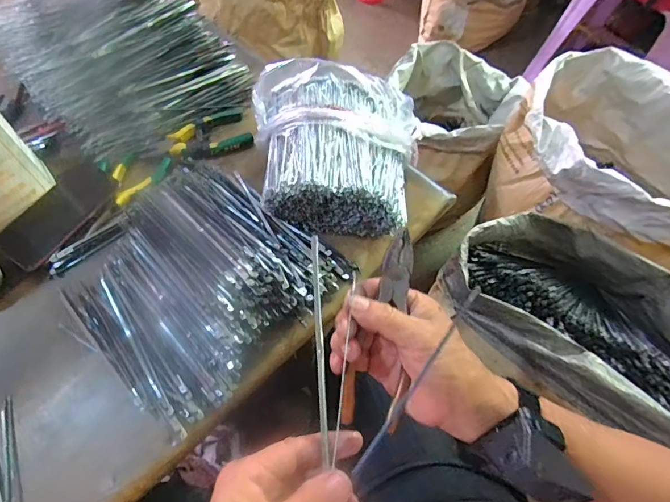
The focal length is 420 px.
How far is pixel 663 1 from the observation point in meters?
1.233

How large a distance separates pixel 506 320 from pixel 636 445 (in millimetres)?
244

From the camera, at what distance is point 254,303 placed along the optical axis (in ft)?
1.390

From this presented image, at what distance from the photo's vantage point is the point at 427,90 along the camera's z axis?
3.560ft

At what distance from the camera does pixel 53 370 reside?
0.429 metres

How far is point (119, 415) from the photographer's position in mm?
409

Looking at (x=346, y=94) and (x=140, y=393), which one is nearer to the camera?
(x=140, y=393)

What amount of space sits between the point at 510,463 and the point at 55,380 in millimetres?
441

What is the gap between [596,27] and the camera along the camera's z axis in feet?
6.140

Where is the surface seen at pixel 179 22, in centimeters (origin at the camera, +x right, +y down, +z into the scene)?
(-23.3, -33.9, 60.2)

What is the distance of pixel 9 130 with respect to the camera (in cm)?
44.9

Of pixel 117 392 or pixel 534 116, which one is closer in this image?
pixel 117 392

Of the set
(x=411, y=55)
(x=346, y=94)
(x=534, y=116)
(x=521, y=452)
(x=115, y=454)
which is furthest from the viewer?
(x=411, y=55)

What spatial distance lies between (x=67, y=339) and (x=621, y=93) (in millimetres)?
1006

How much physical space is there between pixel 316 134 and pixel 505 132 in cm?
47.6

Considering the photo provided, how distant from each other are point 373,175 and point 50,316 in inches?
15.97

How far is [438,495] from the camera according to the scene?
47.8 cm

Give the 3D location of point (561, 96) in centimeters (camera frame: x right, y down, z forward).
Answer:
(44.4, -30.7, 87.8)

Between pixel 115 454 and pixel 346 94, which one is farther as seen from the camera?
pixel 346 94

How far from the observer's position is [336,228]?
51.6 cm

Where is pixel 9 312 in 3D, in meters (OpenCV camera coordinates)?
(-0.385, 0.072, 0.458)

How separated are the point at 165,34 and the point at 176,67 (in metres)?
0.046

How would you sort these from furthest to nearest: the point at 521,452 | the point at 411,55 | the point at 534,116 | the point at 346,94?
the point at 411,55
the point at 534,116
the point at 346,94
the point at 521,452
